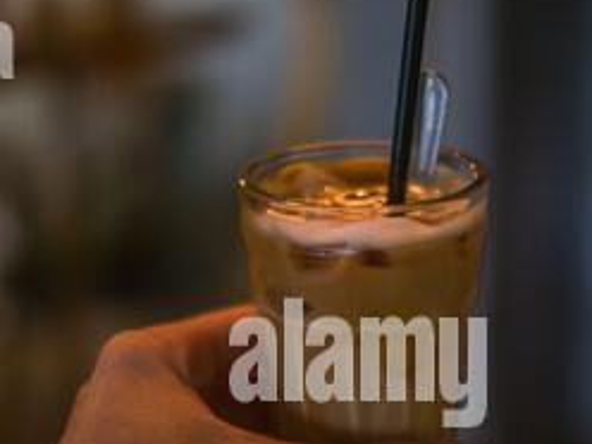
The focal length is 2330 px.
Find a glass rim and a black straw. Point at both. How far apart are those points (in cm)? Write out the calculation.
Glass rim: at (356, 144), depth ≈ 70.0 cm
Black straw: at (409, 89), depth ≈ 63.8 cm
Gap in the image plane ≈ 1.7 cm
Depth gap = 70.0 − 63.8 = 6.2 cm
Straight-line distance = √(gap in the image plane² + depth gap²) = √(1.7² + 6.2²) = 6.4 cm
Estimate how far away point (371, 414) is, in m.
0.670
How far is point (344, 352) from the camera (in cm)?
66.5
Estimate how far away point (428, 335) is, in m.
0.666
